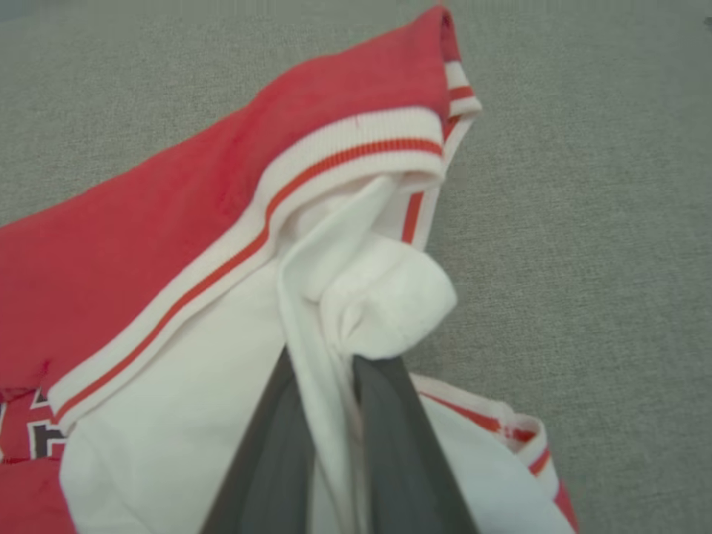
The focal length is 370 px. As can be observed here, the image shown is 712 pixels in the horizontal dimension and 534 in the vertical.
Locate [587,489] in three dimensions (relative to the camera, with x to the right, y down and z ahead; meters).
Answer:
(0.093, 0.089, 0.151)

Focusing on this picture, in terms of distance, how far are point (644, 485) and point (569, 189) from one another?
13.4 cm

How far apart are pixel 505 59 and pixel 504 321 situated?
0.160 meters

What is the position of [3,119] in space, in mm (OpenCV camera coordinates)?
(-228, -96, 209)

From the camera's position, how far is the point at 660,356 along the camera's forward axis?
0.548 feet

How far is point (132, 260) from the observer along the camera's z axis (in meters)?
0.164

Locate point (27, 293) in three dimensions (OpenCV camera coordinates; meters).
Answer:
(-0.164, 0.013, 0.164)

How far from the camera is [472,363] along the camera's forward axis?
162 millimetres

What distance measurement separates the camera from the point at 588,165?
0.650 ft

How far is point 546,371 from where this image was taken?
0.163 m

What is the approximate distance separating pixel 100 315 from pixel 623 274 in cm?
24.5

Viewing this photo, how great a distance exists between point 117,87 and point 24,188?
0.084 metres

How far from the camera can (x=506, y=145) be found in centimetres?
20.1

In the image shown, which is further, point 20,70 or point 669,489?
point 20,70

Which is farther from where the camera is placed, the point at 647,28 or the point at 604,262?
the point at 647,28

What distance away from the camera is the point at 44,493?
0.138 metres

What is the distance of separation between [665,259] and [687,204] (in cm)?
3.6

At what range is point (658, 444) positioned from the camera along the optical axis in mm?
156

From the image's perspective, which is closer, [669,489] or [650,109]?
[669,489]

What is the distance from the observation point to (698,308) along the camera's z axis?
0.174 m

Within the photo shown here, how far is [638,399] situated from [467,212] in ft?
0.354
